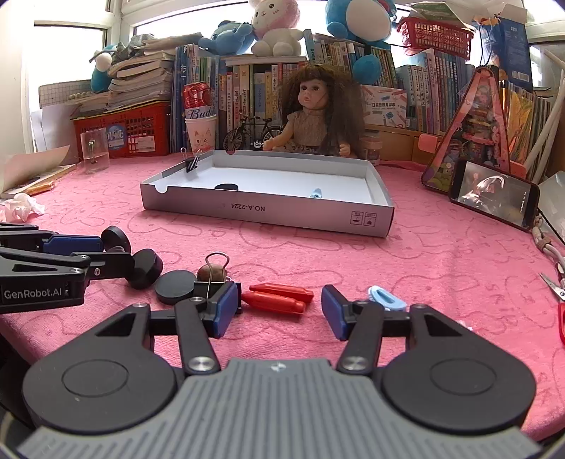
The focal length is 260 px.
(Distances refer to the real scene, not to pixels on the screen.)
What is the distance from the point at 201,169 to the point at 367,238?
324 mm

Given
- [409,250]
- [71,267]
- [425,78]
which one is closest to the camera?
[71,267]

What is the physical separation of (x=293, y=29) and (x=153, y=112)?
1.438 ft

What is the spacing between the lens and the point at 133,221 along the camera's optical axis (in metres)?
0.286

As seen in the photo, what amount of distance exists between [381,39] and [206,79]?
49.3cm

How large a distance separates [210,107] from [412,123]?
0.489 metres

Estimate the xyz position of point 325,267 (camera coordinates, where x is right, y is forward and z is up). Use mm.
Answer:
(39, 221, -36)

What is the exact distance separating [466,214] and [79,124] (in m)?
1.041

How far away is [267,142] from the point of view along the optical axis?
511mm

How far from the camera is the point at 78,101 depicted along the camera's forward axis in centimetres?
56.4

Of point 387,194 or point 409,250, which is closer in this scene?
point 409,250

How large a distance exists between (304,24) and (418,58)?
31.8 cm

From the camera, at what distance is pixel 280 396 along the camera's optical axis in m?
0.046

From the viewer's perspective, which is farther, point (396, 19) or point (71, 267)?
point (396, 19)

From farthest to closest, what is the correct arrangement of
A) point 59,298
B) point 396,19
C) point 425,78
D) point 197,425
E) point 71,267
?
point 396,19
point 425,78
point 71,267
point 59,298
point 197,425

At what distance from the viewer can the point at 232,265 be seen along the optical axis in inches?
8.65

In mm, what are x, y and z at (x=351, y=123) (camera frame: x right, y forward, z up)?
(145, 491, 207)

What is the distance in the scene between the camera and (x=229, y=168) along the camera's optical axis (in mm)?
496

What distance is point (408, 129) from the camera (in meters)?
0.560

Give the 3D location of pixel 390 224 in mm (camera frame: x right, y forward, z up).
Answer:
(115, 258, 1)

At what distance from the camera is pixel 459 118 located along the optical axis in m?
0.347

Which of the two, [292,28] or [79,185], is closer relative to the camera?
[79,185]

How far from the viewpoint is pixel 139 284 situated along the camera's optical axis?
176 millimetres
